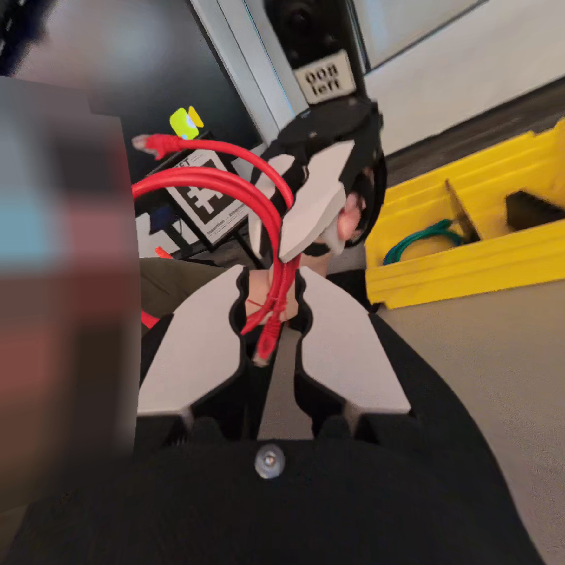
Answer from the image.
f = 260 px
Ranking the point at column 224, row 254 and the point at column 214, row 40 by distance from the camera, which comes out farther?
The point at column 224, row 254

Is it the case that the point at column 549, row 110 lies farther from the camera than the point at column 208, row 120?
Yes

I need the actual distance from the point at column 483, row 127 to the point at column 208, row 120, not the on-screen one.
219 centimeters

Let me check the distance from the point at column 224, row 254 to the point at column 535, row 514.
281 centimeters

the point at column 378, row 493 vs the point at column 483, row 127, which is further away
The point at column 483, row 127

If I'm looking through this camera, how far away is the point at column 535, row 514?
21 centimeters

